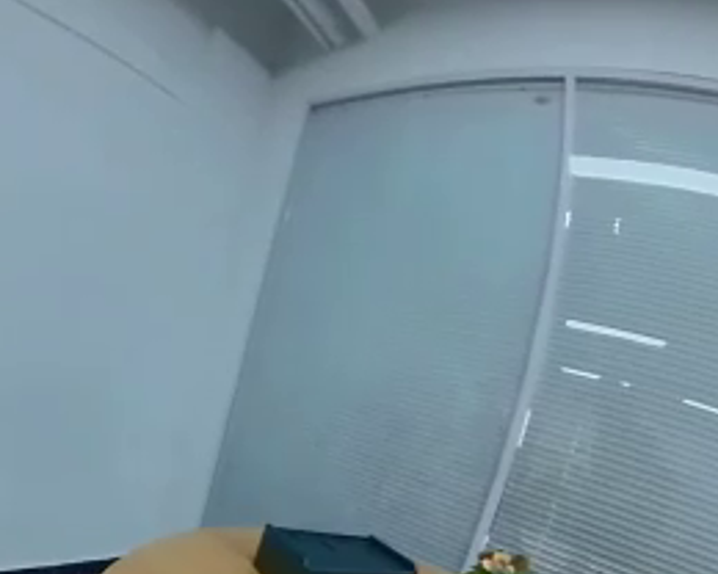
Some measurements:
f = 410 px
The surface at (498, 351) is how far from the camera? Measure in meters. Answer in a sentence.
From the lens, the surface at (498, 351) is about 1.337 m away.

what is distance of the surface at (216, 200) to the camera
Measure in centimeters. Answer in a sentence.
The surface at (216, 200) sits 182.6 cm from the camera.

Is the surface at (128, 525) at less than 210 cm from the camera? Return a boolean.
true

